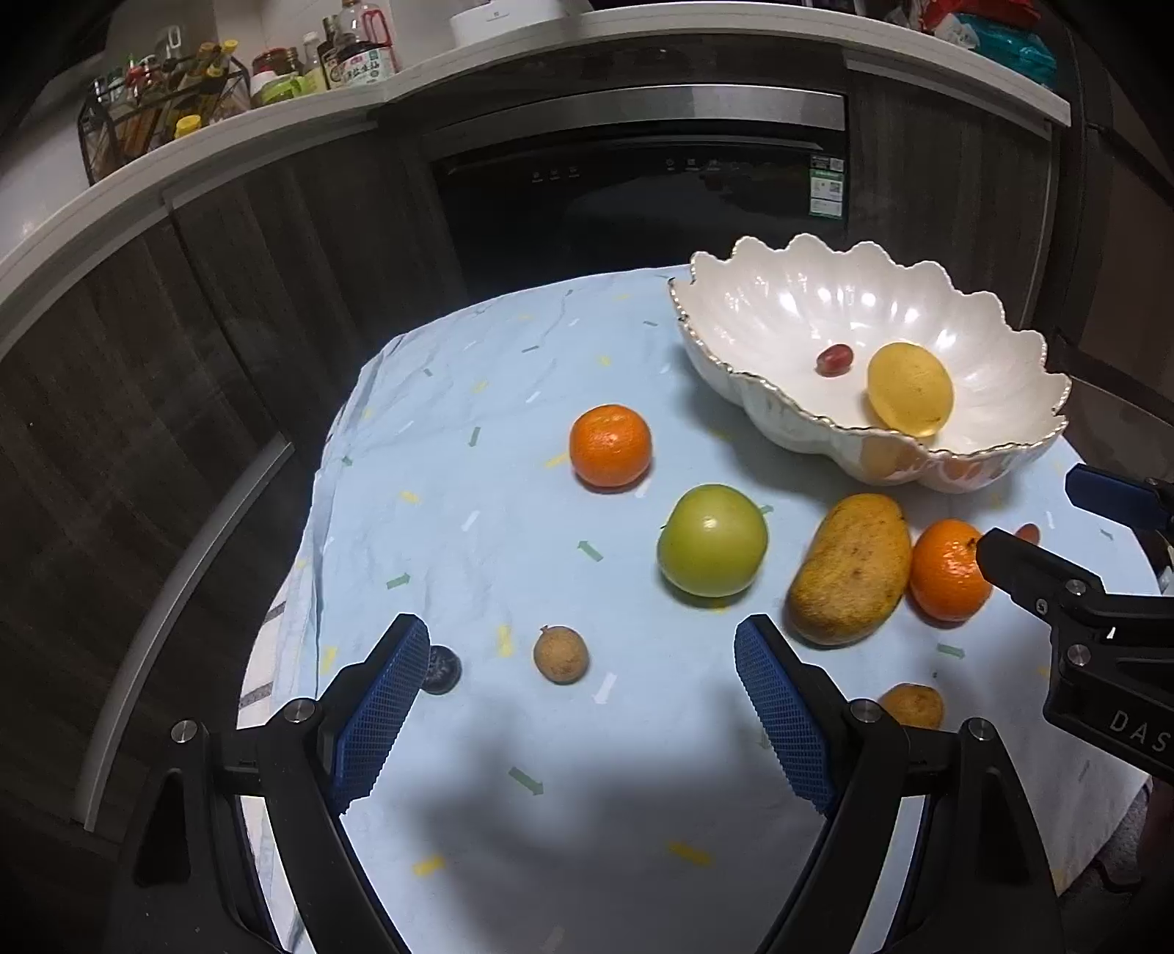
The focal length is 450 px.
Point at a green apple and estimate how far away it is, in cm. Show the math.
Position in the image: (712, 552)
Opposite edges: (690, 596), (737, 489)
Size in the image = √((737 − 690)² + (596 − 489)²) = 117 px
Physical size ≈ 4.7 cm
Distance from the camera = focal length × physical size / size in the image = 450 × 4.7 / 117 = 18.1 cm
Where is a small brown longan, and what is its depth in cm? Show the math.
Position in the image: (559, 652)
Opposite edges: (533, 655), (589, 655)
Size in the image = 589 − 533 = 56 px
Physical size ≈ 2.3 cm
Distance from the camera = focal length × physical size / size in the image = 450 × 2.3 / 56 = 18.5 cm
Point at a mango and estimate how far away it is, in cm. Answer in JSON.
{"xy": [848, 568], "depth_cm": 15.6}
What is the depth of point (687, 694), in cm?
16.4
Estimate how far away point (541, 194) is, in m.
0.533
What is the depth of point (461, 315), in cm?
44.0
